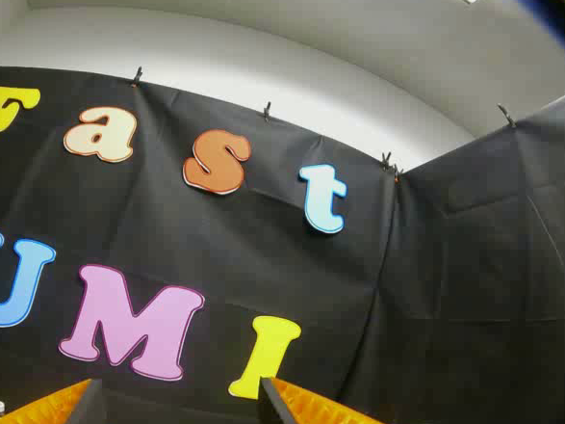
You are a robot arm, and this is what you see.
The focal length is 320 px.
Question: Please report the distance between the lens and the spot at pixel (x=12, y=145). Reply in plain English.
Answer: The depth is 690 mm.

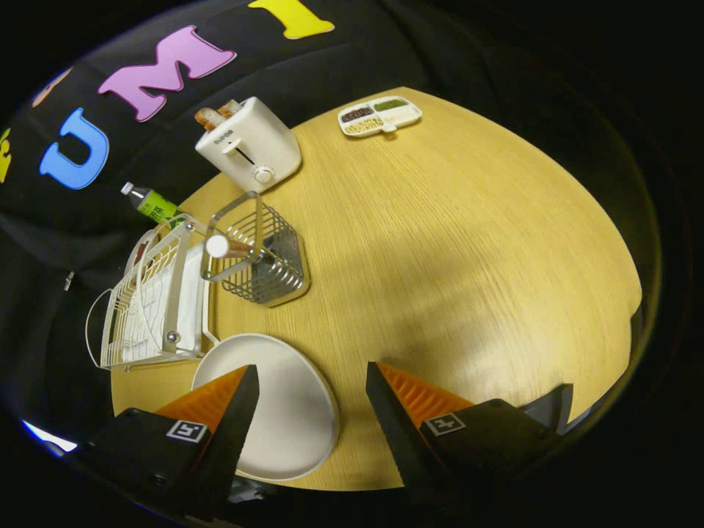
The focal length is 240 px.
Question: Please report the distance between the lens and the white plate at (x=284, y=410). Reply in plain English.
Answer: The depth is 186 mm.

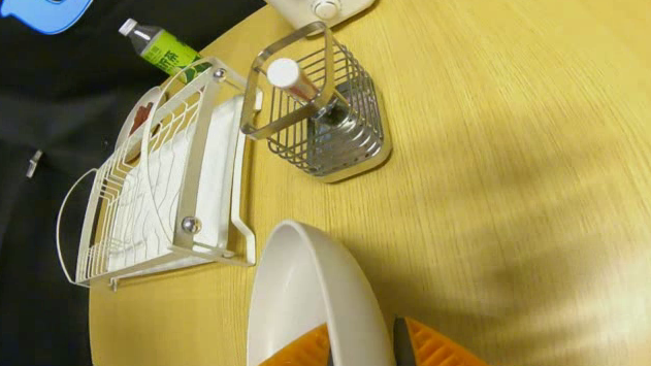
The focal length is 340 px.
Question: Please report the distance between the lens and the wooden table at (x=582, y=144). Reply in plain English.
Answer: The depth is 166 mm.

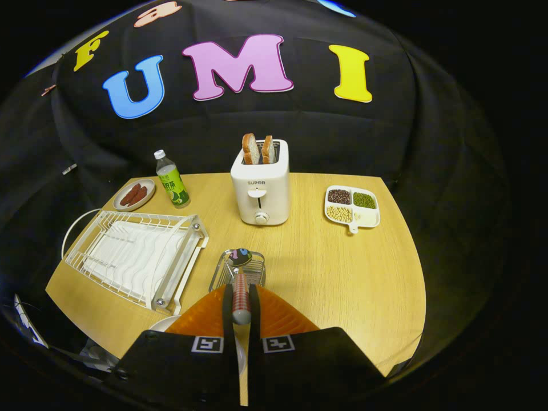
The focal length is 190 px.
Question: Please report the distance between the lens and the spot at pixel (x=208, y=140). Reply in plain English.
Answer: The depth is 634 mm.

